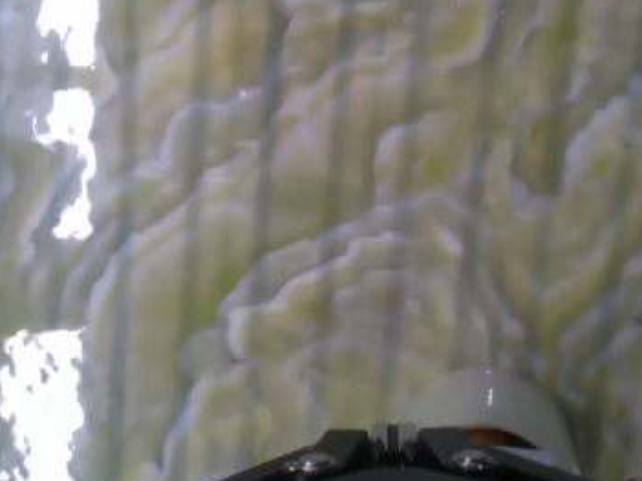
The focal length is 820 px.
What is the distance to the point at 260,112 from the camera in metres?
0.469

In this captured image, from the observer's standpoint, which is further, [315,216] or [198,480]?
[198,480]

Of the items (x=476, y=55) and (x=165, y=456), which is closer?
(x=476, y=55)

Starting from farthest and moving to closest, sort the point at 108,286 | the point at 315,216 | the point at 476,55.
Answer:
1. the point at 108,286
2. the point at 315,216
3. the point at 476,55

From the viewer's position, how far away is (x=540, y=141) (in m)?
0.443

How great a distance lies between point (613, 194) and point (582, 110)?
50 mm

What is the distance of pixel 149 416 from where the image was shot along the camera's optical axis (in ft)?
1.697

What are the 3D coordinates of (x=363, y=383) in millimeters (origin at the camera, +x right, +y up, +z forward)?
(25, -84, 488)

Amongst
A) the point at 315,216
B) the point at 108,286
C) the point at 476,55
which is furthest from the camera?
the point at 108,286

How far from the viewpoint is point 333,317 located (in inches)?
19.06

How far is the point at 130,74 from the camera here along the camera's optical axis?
479mm

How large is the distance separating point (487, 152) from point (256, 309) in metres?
0.163

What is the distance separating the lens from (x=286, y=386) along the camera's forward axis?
498mm

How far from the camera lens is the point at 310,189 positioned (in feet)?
1.550

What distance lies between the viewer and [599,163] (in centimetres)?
43.9

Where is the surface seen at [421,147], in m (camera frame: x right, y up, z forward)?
(0.056, 0.052, 0.456)

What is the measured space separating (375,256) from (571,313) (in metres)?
0.116

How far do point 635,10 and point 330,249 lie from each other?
213 millimetres

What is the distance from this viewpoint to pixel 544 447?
410 mm

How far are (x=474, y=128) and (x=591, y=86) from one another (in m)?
0.067

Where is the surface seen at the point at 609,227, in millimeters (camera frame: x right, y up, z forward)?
(160, 7, 445)

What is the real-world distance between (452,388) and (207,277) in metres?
0.156

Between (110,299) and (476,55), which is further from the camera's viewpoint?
(110,299)
